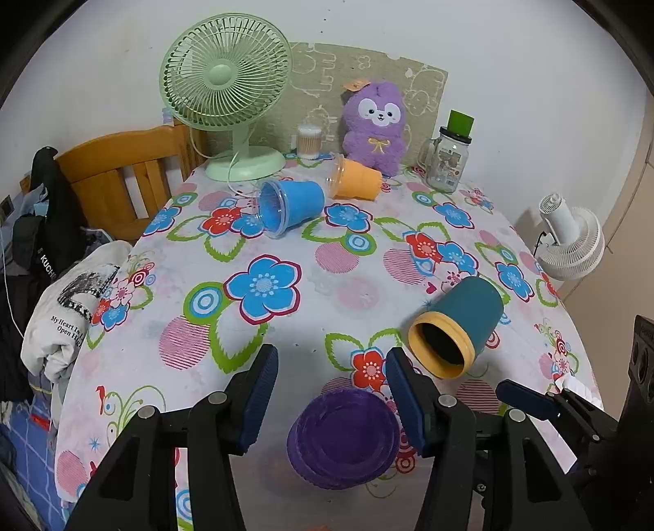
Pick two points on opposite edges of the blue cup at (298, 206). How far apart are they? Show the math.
Physical span ≈ 9.4 cm
Endpoints: (258, 210), (324, 205)
Apparent span = √((324 − 258)² + (210 − 205)²) = 66 px
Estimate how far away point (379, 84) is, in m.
0.415
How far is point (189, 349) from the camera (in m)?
0.207
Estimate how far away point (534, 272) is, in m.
0.351
